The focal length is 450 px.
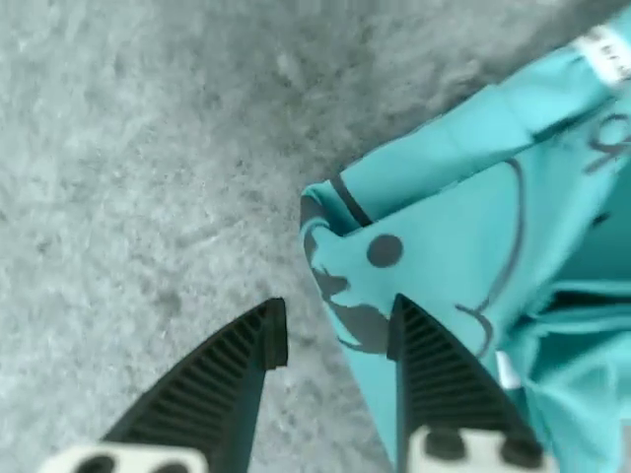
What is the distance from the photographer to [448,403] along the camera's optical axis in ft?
0.289

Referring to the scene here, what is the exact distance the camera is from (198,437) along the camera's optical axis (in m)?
0.084

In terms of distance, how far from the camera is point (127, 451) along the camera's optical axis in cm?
7.4

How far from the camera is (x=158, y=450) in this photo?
78 mm

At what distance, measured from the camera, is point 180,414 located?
0.089 m

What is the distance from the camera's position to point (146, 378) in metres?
0.221

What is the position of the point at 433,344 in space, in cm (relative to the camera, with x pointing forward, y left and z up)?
(10.7, -3.0, -2.6)

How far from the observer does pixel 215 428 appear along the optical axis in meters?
0.086

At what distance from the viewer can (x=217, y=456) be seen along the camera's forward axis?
8.0 cm

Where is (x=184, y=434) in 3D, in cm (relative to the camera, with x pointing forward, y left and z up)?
(8.4, 2.3, -3.7)

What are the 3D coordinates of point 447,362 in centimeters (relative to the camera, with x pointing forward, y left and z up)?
(10.0, -3.1, -2.9)

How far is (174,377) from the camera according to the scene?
97mm
